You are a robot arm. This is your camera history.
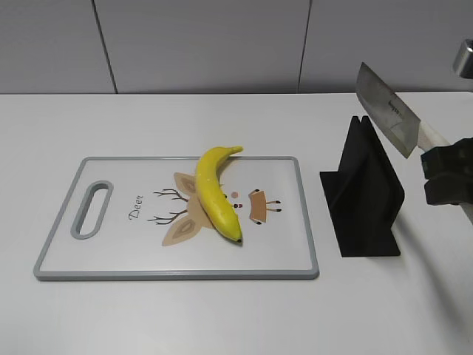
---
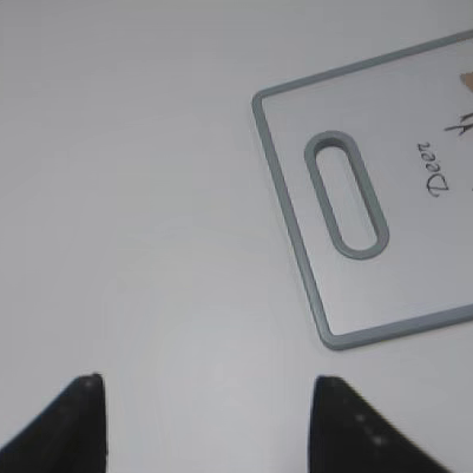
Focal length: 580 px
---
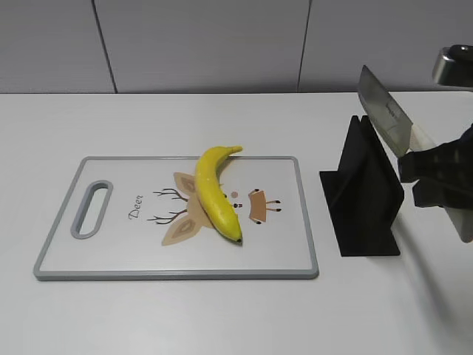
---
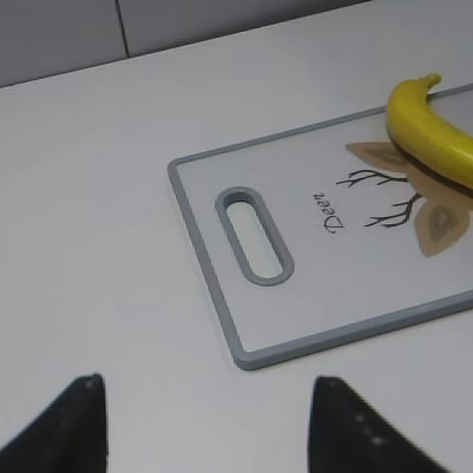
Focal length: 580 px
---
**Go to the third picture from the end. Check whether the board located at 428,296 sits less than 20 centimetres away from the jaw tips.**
No

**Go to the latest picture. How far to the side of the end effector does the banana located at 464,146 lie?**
20.2 centimetres right

